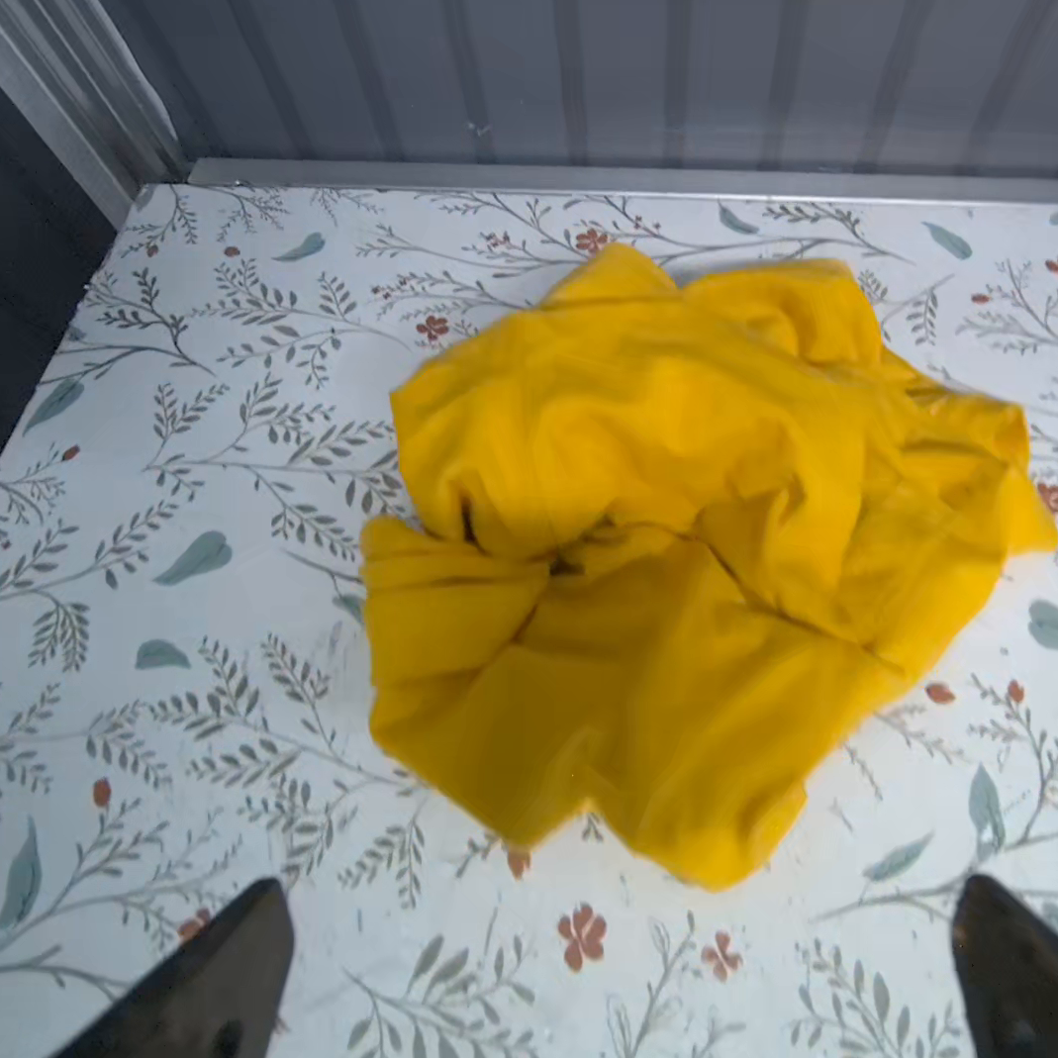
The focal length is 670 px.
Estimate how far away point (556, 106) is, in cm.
37.5
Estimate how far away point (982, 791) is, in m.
0.233
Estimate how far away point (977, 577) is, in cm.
21.6
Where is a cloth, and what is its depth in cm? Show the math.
Pixel: (728, 521)
Opposite edges: (433, 785), (871, 310)
Apparent span = sqrt((871 - 433)**2 + (785 - 310)**2) = 646 px
Actual span ~ 23.2 cm
Distance = focal length * actual span / apparent span = 670 * 23.2 / 646 = 24.1 cm
